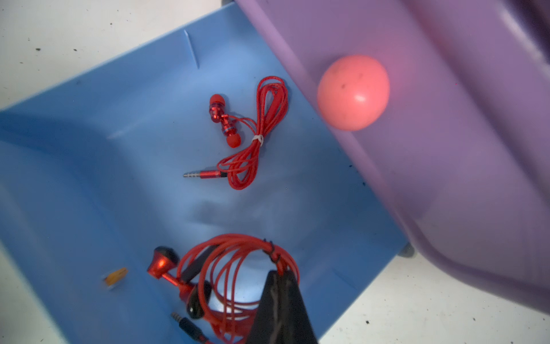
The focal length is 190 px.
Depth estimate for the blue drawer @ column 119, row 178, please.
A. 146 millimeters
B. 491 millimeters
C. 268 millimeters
A
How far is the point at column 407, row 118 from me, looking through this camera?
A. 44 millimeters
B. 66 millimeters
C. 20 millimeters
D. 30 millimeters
B
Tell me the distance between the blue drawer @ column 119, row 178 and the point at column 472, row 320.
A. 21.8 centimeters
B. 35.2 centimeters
B
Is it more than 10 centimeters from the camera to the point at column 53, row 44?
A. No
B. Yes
B
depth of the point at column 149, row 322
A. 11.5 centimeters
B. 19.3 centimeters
A
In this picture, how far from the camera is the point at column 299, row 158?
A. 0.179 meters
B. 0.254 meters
A
